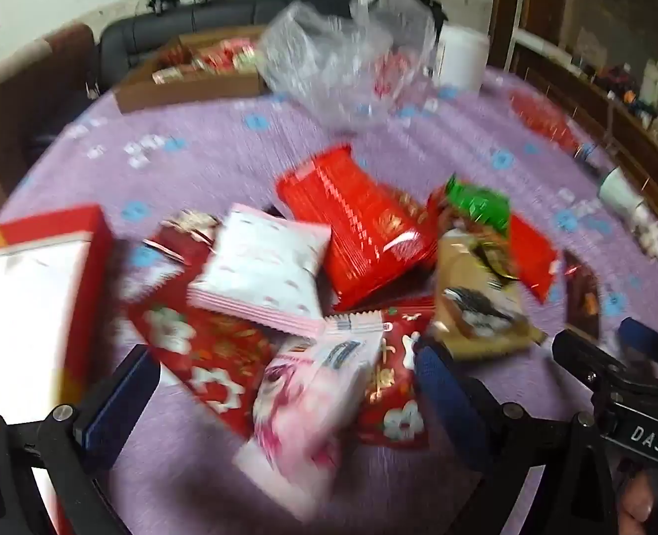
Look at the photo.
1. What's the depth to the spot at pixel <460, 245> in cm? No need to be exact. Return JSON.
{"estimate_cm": 14}
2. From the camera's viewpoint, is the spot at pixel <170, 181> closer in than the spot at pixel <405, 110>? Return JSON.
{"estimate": true}
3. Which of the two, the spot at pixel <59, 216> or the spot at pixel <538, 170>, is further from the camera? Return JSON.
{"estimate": "spot at pixel <538, 170>"}
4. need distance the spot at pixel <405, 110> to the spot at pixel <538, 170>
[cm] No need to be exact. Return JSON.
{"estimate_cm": 17}
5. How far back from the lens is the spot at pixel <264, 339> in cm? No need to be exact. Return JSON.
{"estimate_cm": 13}
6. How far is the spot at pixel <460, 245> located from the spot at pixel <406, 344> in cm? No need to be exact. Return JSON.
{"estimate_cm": 6}
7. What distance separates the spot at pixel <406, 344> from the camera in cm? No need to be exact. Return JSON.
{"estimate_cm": 12}
